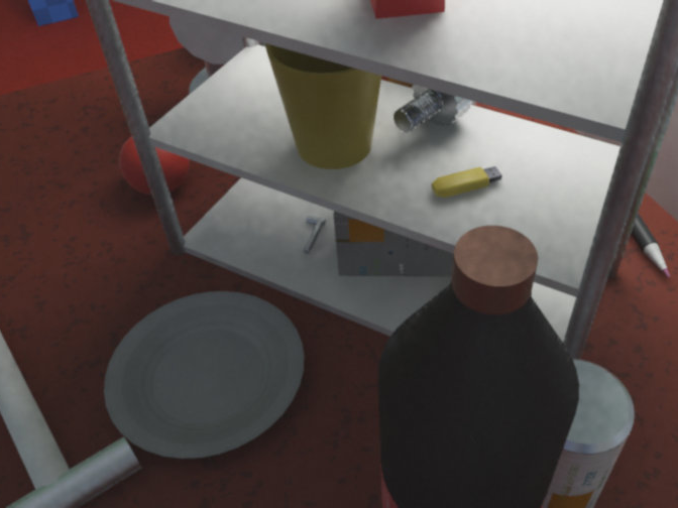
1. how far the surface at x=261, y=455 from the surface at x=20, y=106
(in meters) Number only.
0.571
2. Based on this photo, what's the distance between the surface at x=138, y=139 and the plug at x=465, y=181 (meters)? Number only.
0.270
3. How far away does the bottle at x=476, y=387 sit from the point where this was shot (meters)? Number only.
0.269
